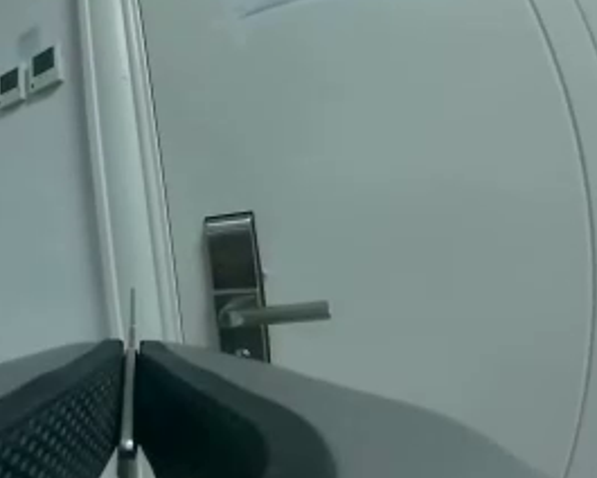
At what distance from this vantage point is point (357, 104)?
1.514 ft

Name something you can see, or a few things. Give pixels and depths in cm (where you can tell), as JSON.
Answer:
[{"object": "key", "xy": [129, 382]}, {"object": "lock", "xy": [235, 289], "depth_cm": 48.5}]

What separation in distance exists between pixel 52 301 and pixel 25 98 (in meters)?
0.425

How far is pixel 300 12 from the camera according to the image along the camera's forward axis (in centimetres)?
45.1

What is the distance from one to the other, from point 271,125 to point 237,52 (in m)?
0.124

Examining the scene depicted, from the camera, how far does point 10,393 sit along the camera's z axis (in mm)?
50

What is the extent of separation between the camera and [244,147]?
477 millimetres

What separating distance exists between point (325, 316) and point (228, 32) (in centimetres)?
41.8

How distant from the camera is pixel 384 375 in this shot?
1.606ft

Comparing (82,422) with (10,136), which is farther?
(10,136)

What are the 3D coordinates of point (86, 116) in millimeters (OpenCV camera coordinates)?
(-354, -214, 484)

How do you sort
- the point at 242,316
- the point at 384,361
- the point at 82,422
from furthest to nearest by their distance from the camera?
the point at 384,361 > the point at 242,316 > the point at 82,422

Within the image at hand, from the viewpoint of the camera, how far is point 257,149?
0.476m

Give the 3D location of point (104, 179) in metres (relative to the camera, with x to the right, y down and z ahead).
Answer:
(-0.296, -0.091, 0.467)

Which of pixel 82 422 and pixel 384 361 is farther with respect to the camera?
pixel 384 361

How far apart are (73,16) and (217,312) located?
61.4cm

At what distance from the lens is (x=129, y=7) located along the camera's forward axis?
459 millimetres

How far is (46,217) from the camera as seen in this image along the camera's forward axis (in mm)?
508
